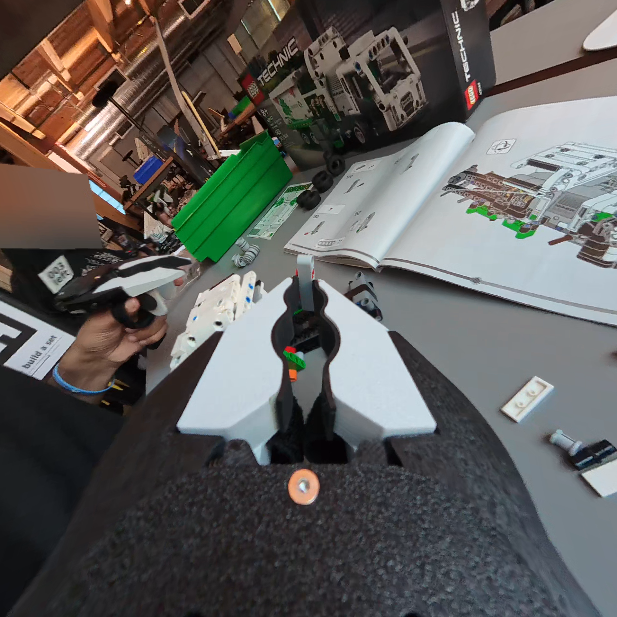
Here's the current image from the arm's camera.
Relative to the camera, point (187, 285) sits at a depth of 0.595 m.
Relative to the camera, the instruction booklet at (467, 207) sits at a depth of 0.203 m.
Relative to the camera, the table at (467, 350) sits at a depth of 0.158 m.
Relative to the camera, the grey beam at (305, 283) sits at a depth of 0.146 m.
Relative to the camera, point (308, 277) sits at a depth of 0.144 m.
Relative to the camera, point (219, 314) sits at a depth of 0.196 m.
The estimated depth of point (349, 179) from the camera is 0.388 m.
